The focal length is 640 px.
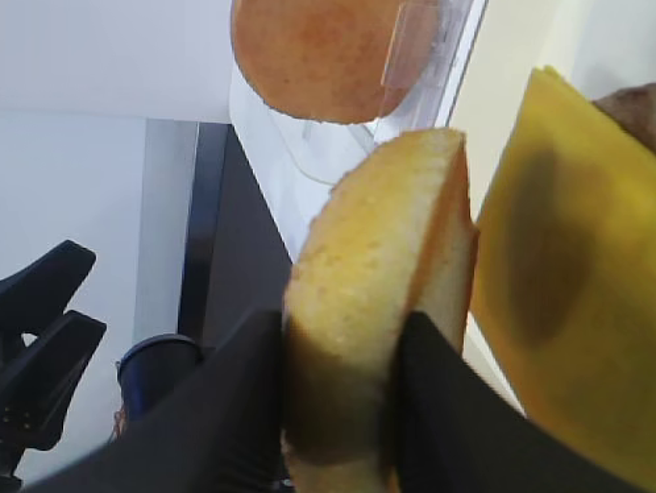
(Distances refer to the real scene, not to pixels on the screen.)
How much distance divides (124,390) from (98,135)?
1.010 meters

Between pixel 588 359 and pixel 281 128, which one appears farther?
pixel 281 128

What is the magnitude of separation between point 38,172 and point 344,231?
4.536ft

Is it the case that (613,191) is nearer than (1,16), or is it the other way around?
(613,191)

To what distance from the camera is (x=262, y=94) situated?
29.7 centimetres

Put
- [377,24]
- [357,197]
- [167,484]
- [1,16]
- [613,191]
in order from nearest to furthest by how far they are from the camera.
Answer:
1. [167,484]
2. [357,197]
3. [613,191]
4. [377,24]
5. [1,16]

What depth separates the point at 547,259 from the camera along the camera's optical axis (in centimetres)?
16.5

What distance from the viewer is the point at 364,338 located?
107mm

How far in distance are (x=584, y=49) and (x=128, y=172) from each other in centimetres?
131.3

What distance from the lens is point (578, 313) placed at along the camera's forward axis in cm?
15.5

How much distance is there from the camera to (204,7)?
704 millimetres

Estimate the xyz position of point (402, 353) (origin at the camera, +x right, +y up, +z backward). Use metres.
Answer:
(0.012, -0.017, -0.105)

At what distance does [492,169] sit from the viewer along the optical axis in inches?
10.36

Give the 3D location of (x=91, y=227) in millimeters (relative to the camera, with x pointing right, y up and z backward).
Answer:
(-526, 44, -1455)

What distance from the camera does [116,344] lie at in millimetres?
1649

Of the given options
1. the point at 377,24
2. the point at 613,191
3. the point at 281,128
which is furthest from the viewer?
the point at 281,128

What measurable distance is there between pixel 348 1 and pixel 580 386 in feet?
0.645

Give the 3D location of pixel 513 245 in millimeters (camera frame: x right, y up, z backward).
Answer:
(52, 0, -179)

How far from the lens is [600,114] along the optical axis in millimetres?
145

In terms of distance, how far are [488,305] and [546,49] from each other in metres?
0.104

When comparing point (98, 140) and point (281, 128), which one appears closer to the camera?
point (281, 128)

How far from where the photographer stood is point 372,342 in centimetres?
10.7

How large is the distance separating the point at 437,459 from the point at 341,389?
1.15 inches
